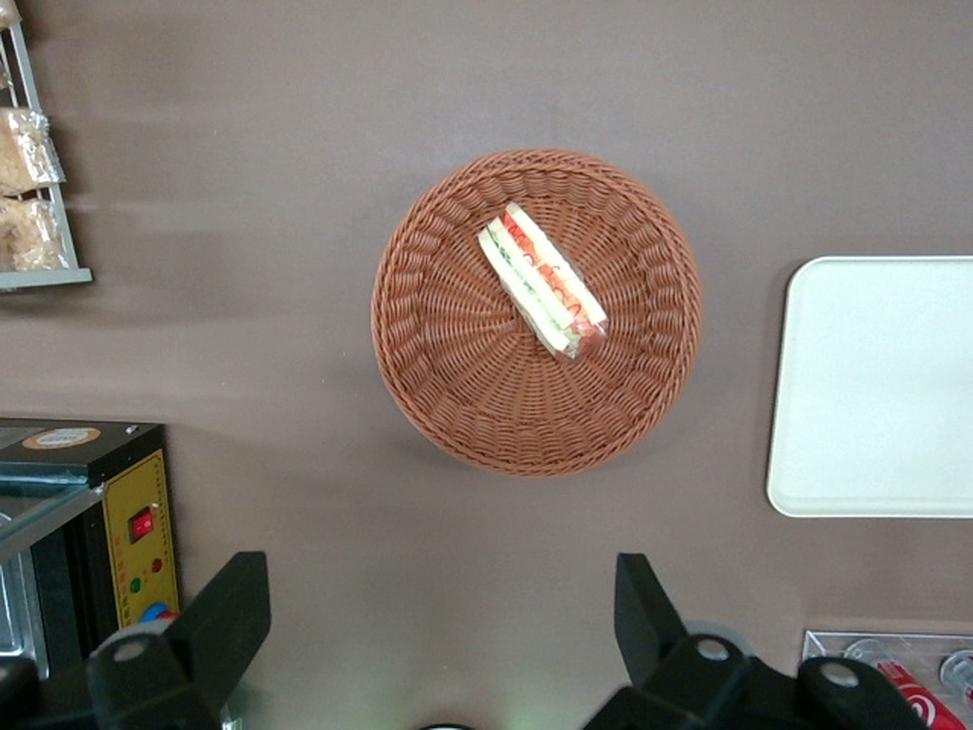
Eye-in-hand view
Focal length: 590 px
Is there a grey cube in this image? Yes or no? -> No
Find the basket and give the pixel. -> x=456, y=367
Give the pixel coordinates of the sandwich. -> x=545, y=282
